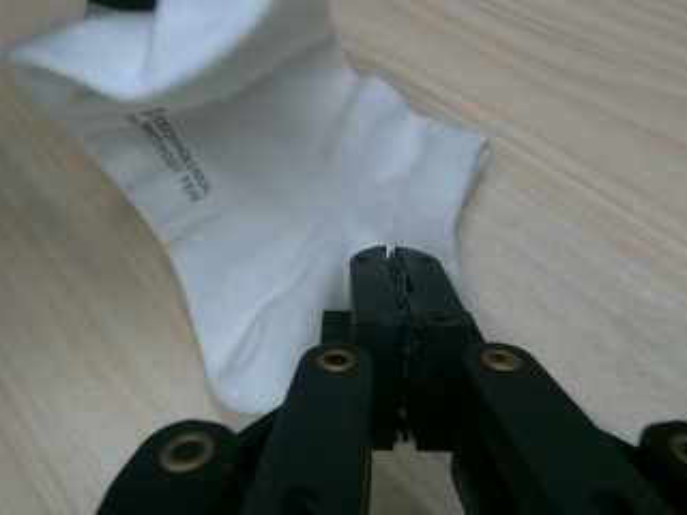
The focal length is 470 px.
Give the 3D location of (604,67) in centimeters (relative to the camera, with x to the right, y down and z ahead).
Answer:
(8.2, -6.0, 14.5)

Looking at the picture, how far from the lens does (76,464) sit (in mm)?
107

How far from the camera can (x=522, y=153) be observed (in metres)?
0.134

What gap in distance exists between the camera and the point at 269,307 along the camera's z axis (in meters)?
0.100

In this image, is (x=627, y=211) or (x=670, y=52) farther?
(x=670, y=52)

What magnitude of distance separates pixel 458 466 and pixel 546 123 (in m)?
0.106

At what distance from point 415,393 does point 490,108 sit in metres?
0.101

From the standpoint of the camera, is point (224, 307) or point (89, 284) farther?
point (89, 284)

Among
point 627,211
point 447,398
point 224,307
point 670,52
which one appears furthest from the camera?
point 670,52

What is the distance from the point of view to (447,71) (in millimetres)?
151

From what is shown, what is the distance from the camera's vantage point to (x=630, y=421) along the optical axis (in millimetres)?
99

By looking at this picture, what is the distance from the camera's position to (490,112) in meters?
0.141

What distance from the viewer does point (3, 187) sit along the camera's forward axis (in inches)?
5.83

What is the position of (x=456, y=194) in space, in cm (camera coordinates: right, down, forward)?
(2.7, -1.5, 11.0)

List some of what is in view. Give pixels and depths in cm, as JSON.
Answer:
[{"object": "sock", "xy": [250, 183], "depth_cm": 11.8}, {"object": "ribbed cuff", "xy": [439, 187], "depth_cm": 10.8}]

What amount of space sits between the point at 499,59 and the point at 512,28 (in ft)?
0.051

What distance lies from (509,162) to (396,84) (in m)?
0.045

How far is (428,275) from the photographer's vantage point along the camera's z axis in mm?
86
